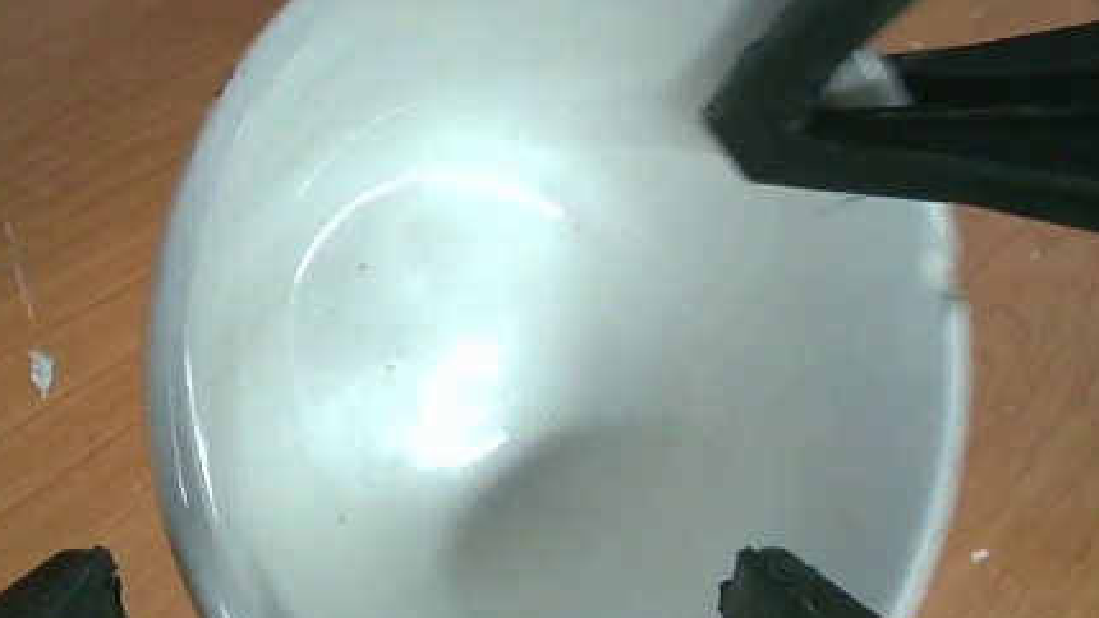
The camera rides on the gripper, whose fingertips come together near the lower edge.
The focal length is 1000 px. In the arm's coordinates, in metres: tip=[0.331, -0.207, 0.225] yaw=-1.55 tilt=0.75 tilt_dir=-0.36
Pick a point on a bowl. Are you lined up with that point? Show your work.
Bowl: pixel (558, 371)
Spot straight below the gripper: (329, 582)
Error right in the picture ≈ 0.045 m
Error up in the picture ≈ 0.031 m
Picture right, in the arm's axes = (cos(yaw), sin(yaw)) = (cos(-1.55), sin(-1.55)) = (0.021, -1.000)
Picture up, in the arm's axes = (-sin(yaw), cos(yaw)) = (1.000, 0.021)
Move = error right × picture right + error up × picture up = 0.045 × (0.021, -1.000) + 0.031 × (1.000, 0.021) = (0.032, -0.044) m
Target = tip + move = (0.331, -0.207) + (0.032, -0.044) = (0.363, -0.251) m
Distance to move = √(0.032² + (-0.044)²) = 0.054 m
Lined up (within 0.02 m)? 0.054 ≥ 0.02, so no
